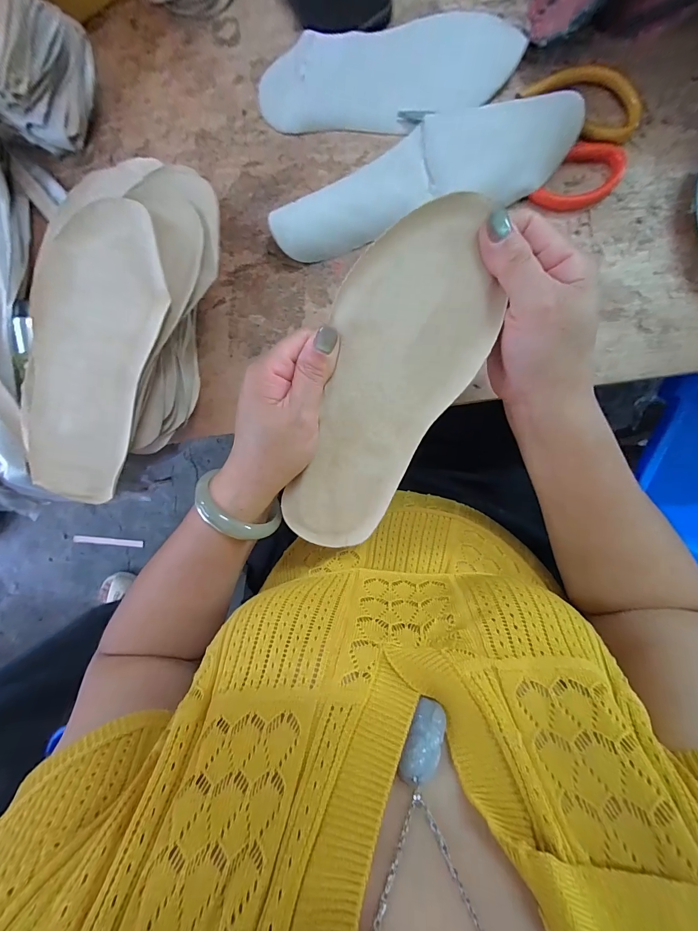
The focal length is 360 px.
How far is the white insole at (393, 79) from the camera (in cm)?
31.8
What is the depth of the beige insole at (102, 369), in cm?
29.3
